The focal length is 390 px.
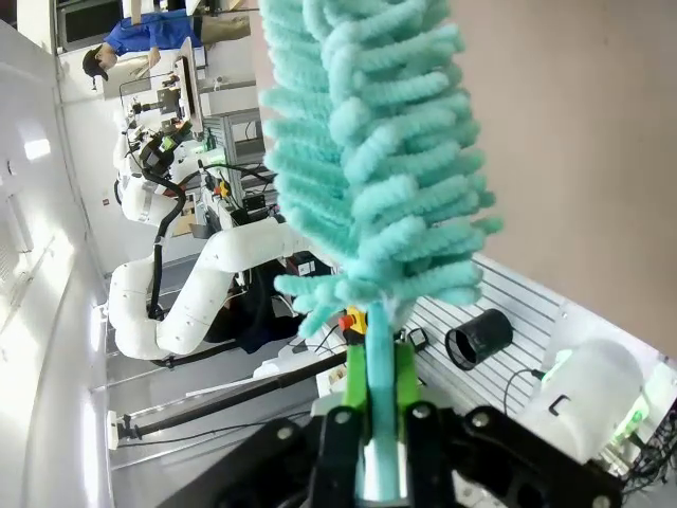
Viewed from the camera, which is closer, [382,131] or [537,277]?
[382,131]

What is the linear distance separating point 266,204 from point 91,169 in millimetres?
3997

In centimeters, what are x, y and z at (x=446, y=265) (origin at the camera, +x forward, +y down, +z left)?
(11.3, 0.0, -3.6)

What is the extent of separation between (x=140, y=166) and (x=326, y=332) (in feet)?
2.344

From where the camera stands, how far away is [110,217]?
5.211 m

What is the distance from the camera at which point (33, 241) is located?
9.123 feet

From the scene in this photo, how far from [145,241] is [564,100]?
622.0cm

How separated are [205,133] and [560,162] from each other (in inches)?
101.37

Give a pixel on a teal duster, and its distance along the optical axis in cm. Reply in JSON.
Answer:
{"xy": [370, 159], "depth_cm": 10.5}

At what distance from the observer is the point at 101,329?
4277mm

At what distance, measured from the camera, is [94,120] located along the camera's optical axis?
4545 mm

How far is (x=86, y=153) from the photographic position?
465.6 cm

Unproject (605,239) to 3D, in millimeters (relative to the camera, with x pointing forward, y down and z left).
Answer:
(297, -23, -260)

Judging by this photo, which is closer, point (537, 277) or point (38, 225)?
point (537, 277)

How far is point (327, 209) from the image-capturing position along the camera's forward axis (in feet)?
0.380

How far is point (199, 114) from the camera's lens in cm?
203.9

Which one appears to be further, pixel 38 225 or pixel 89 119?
pixel 89 119

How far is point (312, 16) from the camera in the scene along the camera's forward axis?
100 mm
